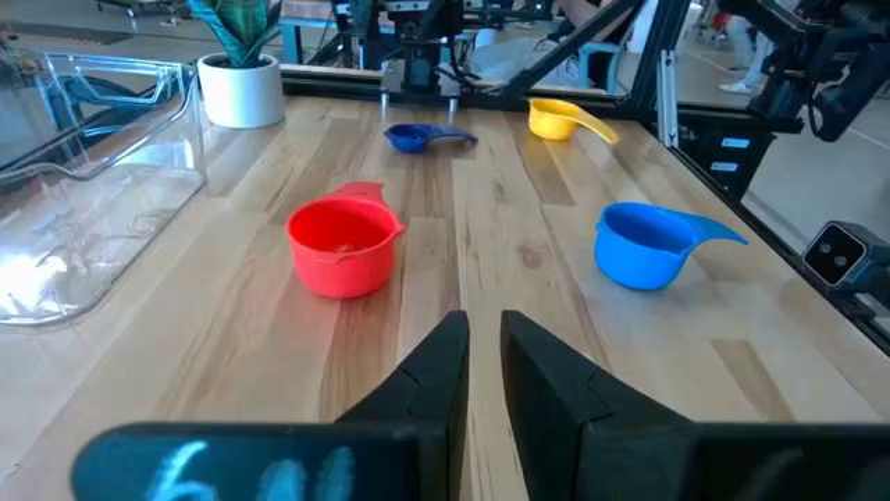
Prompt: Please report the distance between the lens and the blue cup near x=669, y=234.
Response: 382 millimetres.

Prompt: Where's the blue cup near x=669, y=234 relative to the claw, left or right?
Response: Right.

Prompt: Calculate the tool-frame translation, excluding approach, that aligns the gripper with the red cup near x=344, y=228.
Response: 95 millimetres to the left, 50 millimetres down.

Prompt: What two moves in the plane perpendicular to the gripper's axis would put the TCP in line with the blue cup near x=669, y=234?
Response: 177 millimetres to the right, 59 millimetres down.

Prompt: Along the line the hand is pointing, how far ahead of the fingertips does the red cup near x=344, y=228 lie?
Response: 252 millimetres.

